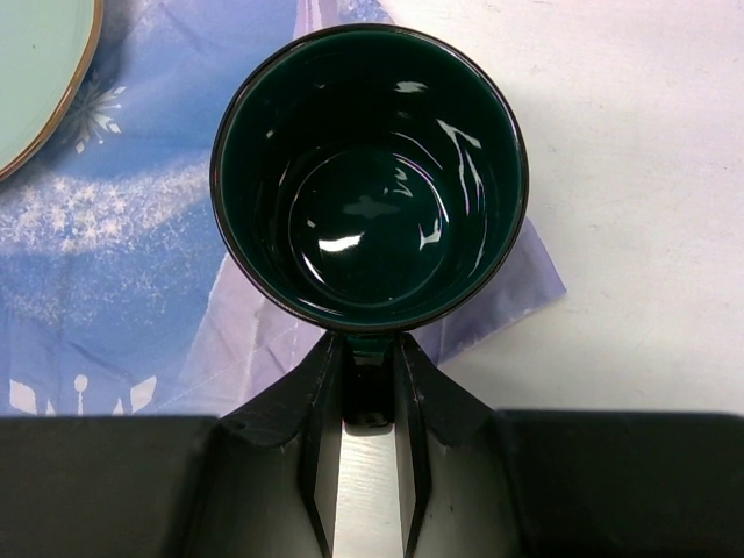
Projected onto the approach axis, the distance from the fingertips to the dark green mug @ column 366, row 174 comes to 2.8 inches.
